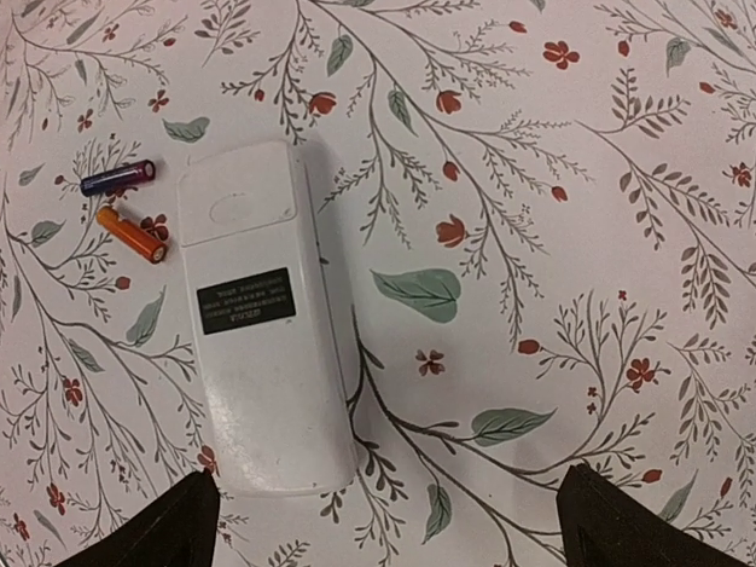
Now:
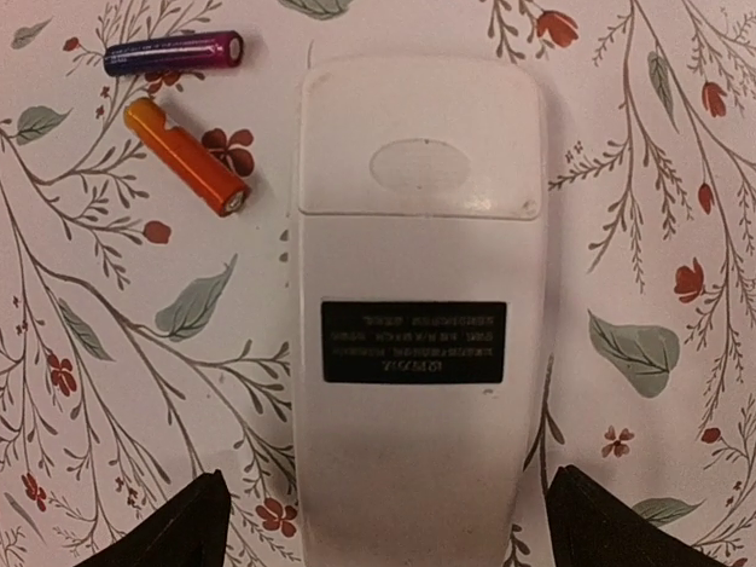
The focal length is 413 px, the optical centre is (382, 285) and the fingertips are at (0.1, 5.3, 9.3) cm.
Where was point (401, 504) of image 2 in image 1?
[260, 410]
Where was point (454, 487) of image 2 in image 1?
[287, 392]
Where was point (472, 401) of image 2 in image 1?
[281, 329]
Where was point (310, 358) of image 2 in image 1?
[196, 323]
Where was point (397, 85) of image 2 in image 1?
[219, 169]
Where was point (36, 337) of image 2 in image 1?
[55, 370]
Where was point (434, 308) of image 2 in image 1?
[250, 280]
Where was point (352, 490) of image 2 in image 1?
[231, 405]
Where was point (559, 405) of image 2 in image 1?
[370, 340]
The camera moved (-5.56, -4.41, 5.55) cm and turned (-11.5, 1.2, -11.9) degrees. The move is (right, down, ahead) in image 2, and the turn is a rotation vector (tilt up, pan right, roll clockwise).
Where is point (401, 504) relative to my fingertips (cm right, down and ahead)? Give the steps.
In image 1: (260, 410)
Lens distortion: noticeable, but triangulation still works here
Corrected for the turn = (260, 410) rotated by (11.5, -1.2, 11.9) degrees = (241, 297)
Disparity in y = 297 - 504 = -207 px
Pixels from centre = 297 - 285 = 12 px
Depth = (focal length × move down - pixels from centre × move ahead) / disparity = (413 × (-4.41) - 12 × 5.55) / (-207) = (-1821.33 - 66.6) / (-207) = -1887.93 / (-207) = 9.1 cm
Right of the camera ≈ 0.5 cm
Down from the camera ≈ 5.3 cm
From the fingertips = (right, down, depth) - fingertips = (0.5, 5.3, 9.1) - (0.1, 5.3, 9.3) = (0.4, 0.0, -0.2) cm
Between the fingers? yes
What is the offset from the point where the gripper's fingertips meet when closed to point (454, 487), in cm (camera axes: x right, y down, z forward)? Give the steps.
In image 1: (287, 392)
Lens distortion: noticeable, but triangulation still works here
Corrected for the turn = (287, 392) rotated by (11.5, -1.2, 11.9) degrees = (269, 286)
Disparity in y = 286 - 487 = -201 px
Pixels from centre = 286 - 285 = 1 px
Depth = (focal length × move down - pixels from centre × move ahead) / disparity = (413 × (-4.41) - 1 × 5.55) / (-201) = (-1821.33 - 5.55) / (-201) = -1826.88 / (-201) = 9.1 cm
Right of the camera ≈ 1.8 cm
Down from the camera ≈ 4.9 cm
From the fingertips = (right, down, depth) - fingertips = (1.8, 4.9, 9.1) - (0.1, 5.3, 9.3) = (1.7, -0.4, -0.2) cm
Between the fingers? yes
